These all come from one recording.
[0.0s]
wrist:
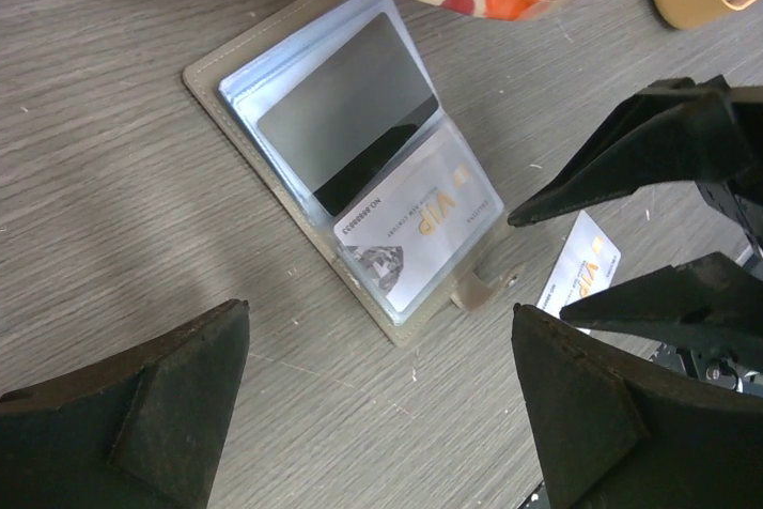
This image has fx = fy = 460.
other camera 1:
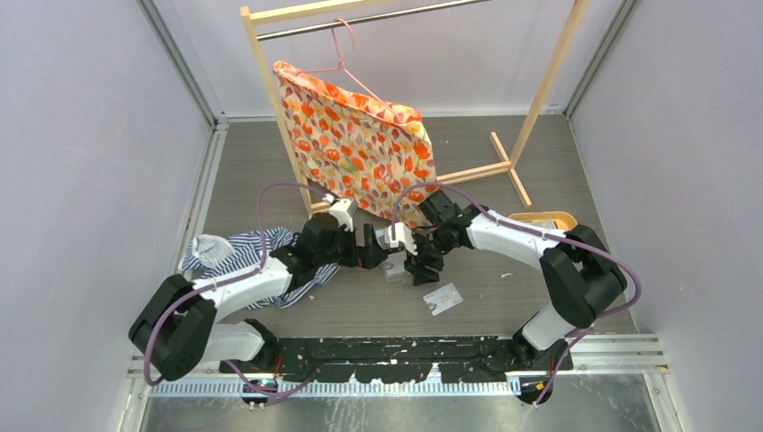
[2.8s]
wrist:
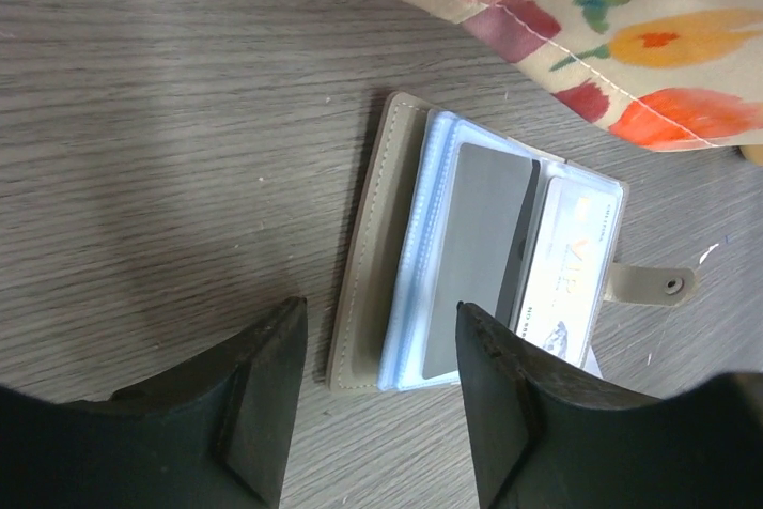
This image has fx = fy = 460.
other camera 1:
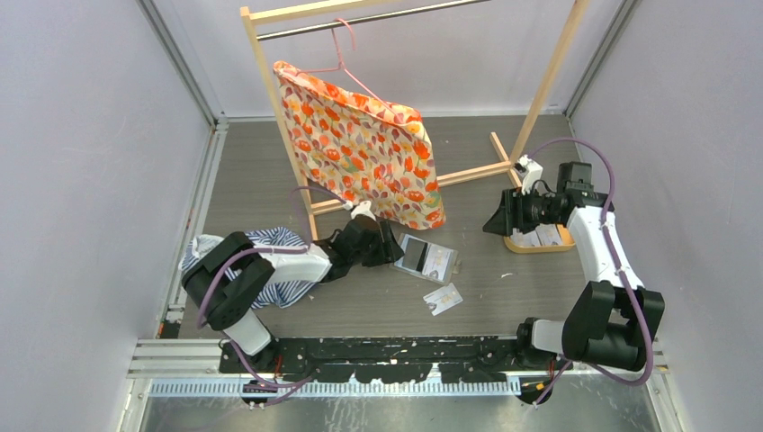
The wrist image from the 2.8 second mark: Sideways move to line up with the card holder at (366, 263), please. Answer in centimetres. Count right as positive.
-0.5
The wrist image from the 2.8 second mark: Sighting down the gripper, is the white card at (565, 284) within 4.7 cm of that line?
no
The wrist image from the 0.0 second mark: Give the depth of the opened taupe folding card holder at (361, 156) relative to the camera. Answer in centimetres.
21.4
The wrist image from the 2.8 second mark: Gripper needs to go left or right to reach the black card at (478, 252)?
right
